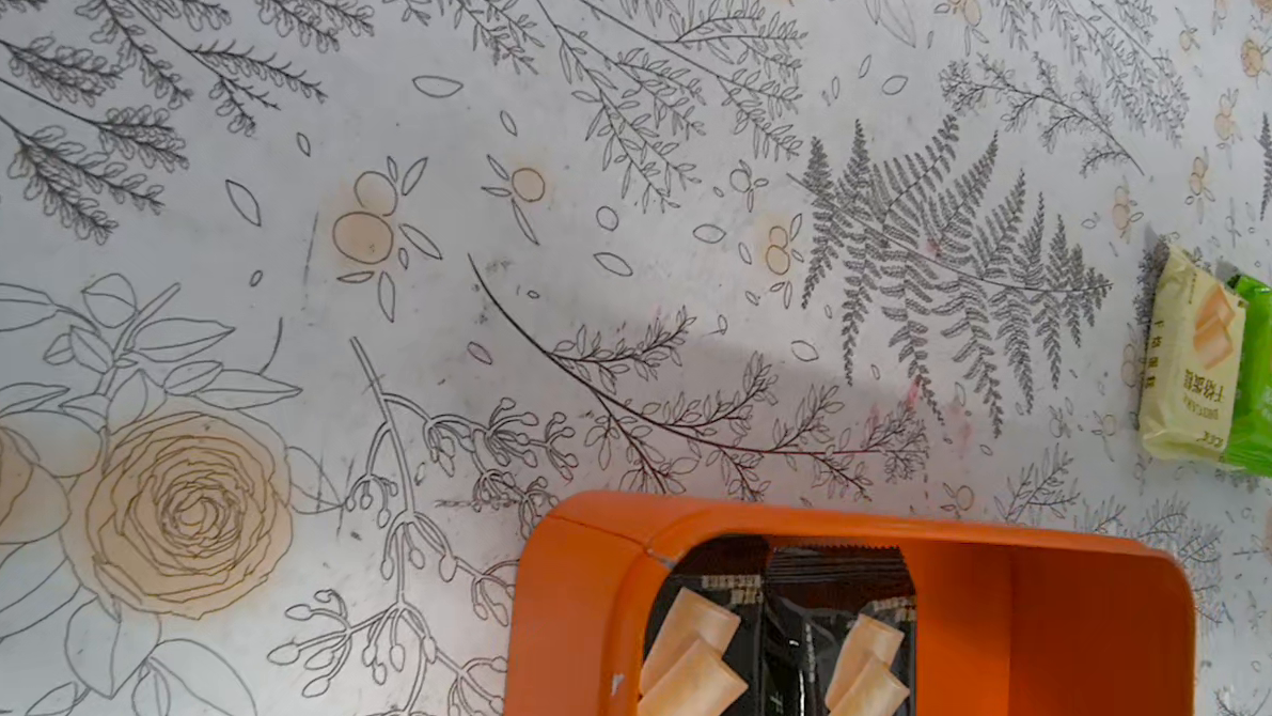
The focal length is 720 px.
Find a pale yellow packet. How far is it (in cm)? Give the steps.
Position in the image: (1191, 360)
Edge pixels: (1181, 459), (1203, 270)
Span in the image = √((1203 - 1181)² + (459 - 270)²) = 190 px
Actual span ≈ 7.3 cm
Distance from the camera = focal length · actual span / span in the image = 720 · 7.3 / 190 = 27.7 cm
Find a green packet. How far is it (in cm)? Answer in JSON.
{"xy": [1266, 376], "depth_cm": 31.3}
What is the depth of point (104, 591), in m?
0.140
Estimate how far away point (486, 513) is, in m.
0.175
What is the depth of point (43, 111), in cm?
13.7
